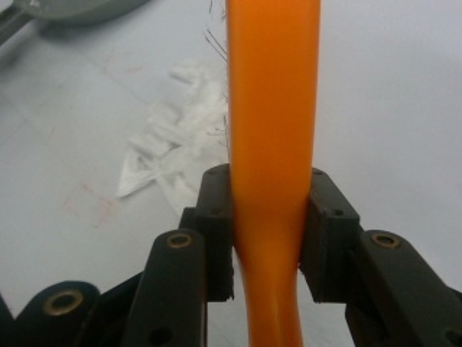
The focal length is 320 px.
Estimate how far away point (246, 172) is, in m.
0.08
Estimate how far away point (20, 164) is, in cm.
30.3
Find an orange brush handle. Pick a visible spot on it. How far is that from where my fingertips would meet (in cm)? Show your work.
Where the fingertips would meet: at (259, 191), depth ≈ 11.2 cm
Orange brush handle: at (272, 25), depth ≈ 7.3 cm
Forward = object depth - fingertip depth = 7.3 - 11.2 = -3.9 cm
Right of the fingertips ≈ 0.0 cm
Down from the fingertips ≈ -4.1 cm
Total distance = sqrt(forward^2 + right^2 + down^2) = sqrt((-3.9)^2 + 0.0^2 + (-4.1)^2) = 5.7 cm
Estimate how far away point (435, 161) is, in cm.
21.7
